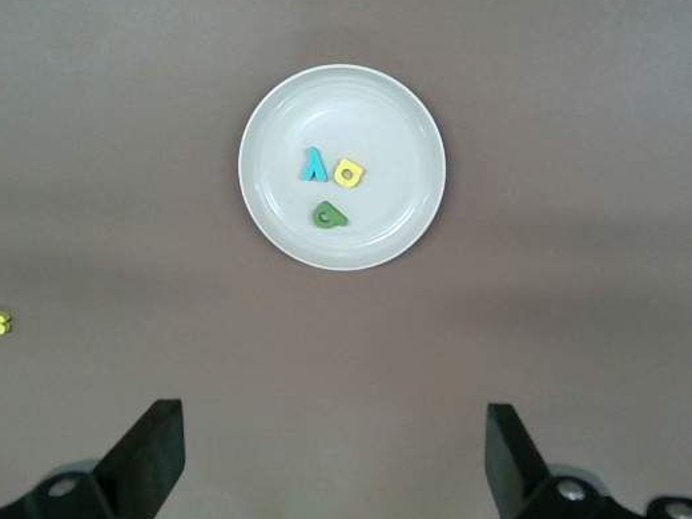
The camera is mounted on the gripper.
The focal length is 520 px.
[INFO] gripper tip distance to the plate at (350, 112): 37.6 cm
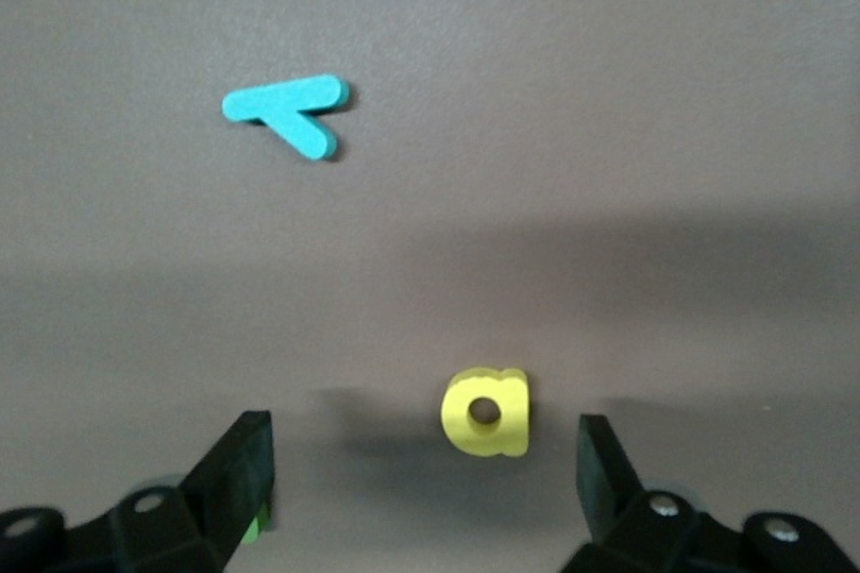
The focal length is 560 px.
[INFO] gripper tip distance to the yellow letter: 2.1 cm
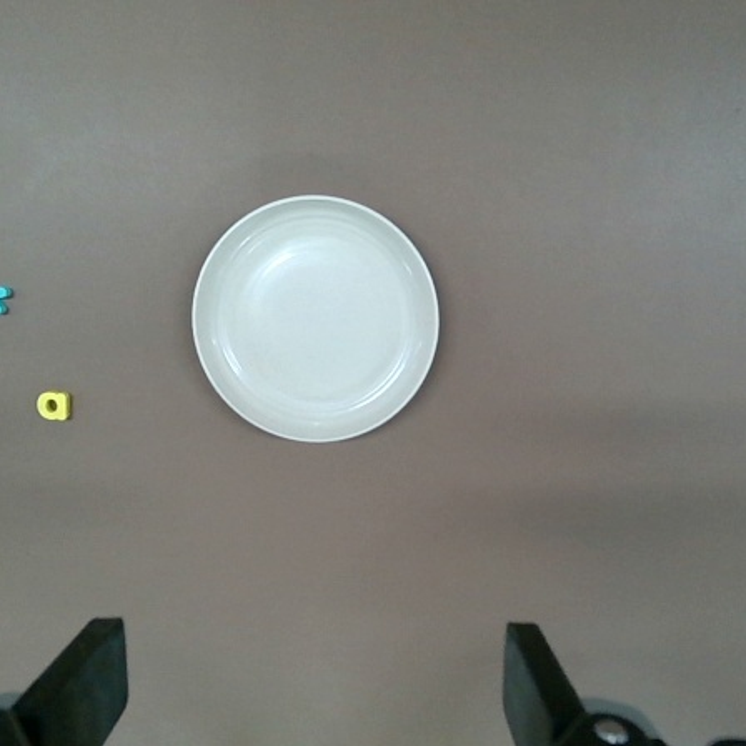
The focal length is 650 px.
[INFO] gripper tip distance to the plate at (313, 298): 40.0 cm
